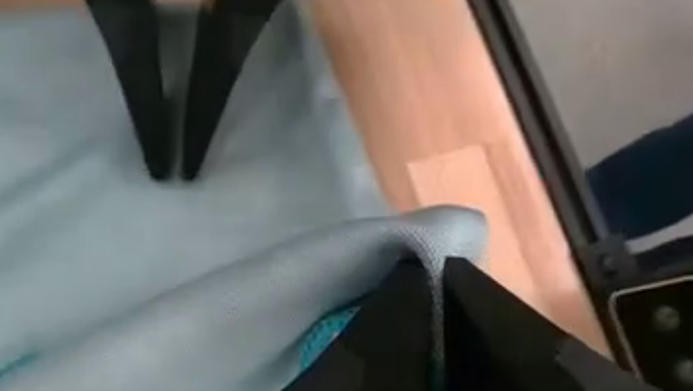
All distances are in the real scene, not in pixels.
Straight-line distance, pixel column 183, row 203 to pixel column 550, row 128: 15.0 cm.
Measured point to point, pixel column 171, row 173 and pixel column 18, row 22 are 6.8 cm apart.
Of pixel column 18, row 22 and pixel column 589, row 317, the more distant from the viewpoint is pixel column 589, row 317.
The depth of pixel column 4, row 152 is 19.0 cm.
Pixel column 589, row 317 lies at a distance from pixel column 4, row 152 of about 20.8 cm.
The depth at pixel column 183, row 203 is 20.3 cm.
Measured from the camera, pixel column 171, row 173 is 20.4 cm away.
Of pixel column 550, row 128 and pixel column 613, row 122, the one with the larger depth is pixel column 613, row 122.
